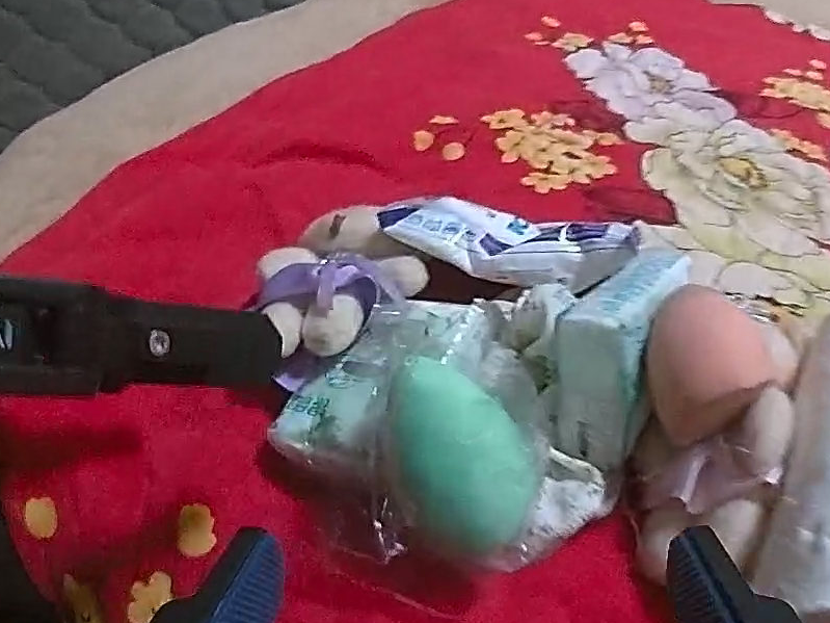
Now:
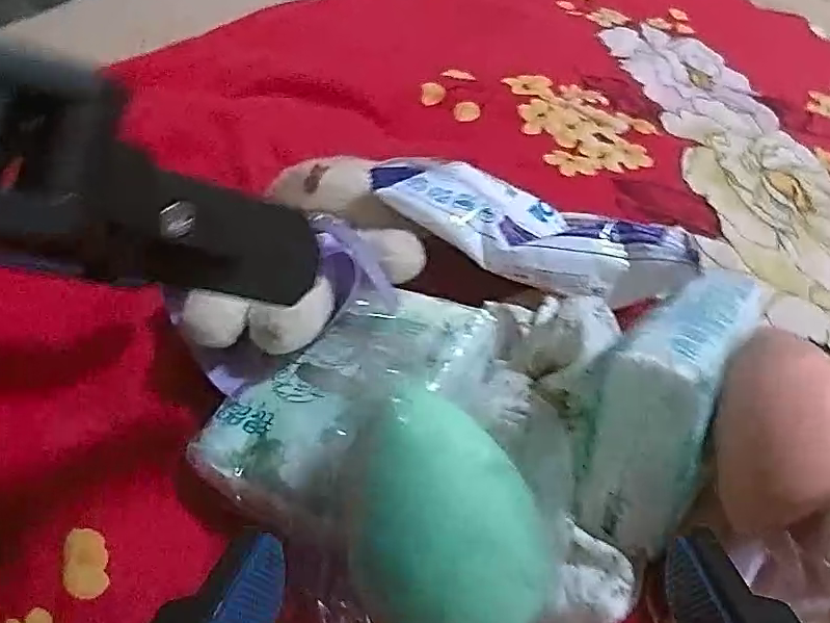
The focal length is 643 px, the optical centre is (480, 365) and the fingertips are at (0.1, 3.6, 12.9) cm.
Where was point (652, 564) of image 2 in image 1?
[620, 475]
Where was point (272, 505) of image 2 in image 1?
[334, 461]
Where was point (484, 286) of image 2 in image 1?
[474, 288]
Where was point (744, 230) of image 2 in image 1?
[698, 214]
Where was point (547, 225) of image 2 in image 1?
[522, 235]
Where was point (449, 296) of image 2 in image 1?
[448, 300]
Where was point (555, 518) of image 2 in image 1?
[534, 442]
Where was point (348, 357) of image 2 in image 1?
[378, 352]
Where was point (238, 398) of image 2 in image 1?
[301, 393]
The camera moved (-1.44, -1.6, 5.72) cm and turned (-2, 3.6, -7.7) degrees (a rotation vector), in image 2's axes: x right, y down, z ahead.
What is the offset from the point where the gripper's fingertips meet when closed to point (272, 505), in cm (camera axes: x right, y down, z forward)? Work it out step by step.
Match in image 1: (334, 461)
Lens distortion: small
Without the rotation = (334, 461) rotated by (2, -3.6, 7.7) degrees = (281, 416)
Disparity in y = 416 − 505 = -89 px
Pixels from centre = 416 − 365 = 51 px
Depth = (focal length × move down − pixels from centre × move ahead) ÷ disparity = (643 × (-1.6) − 51 × 5.72) ÷ (-89) = (-1028.8 − 291.72) ÷ (-89) = -1320.52 ÷ (-89) = 14.8 cm
Right of the camera ≈ -5.1 cm
Down from the camera ≈ 3.4 cm
Offset = (right, down, depth) − fingertips = (-5.1, 3.4, 14.8) − (0.1, 3.6, 12.9) = (-5.2, -0.2, 1.9) cm
Would the fingertips close on that exact spot? no
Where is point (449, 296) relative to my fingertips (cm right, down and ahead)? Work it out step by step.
Match in image 1: (448, 300)
Lens distortion: small
Without the rotation = (448, 300) rotated by (2, -3.6, 7.7) degrees = (418, 270)
Disparity in x = 418 − 449 = -31 px
Pixels from centre = 418 − 480 = -62 px
Depth = (focal length × move right − pixels from centre × move ahead) ÷ disparity = (643 × (-1.44) − (-62) × 5.72) ÷ (-31) = (-925.92 − (-354.64)) ÷ (-31) = -571.28 ÷ (-31) = 18.4 cm
Right of the camera = (x − centre x) × depth ÷ focal length = (449 − 480) × 18.4 ÷ 643 = -0.9 cm
Down from the camera = (y − centre y) × depth ÷ focal length = (296 − 365) × 18.4 ÷ 643 = -2.0 cm
Offset = (right, down, depth) − fingertips = (-0.9, -2.0, 18.4) − (0.1, 3.6, 12.9) = (-1.0, -5.6, 5.5) cm
Would the fingertips close on that exact spot? no
